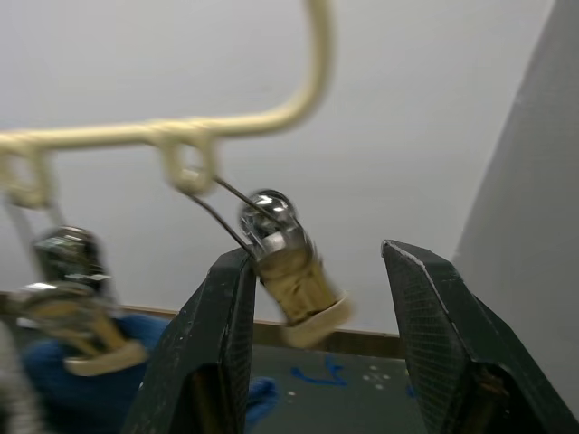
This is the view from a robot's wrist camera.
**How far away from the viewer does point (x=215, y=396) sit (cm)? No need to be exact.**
6 centimeters

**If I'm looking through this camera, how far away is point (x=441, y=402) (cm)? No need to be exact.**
7 centimeters

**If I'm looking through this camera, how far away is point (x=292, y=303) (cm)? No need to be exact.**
11 centimeters

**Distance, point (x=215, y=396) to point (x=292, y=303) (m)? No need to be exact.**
0.05 meters

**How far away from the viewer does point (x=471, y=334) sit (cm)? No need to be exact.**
6 centimeters

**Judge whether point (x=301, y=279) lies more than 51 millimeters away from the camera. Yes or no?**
Yes

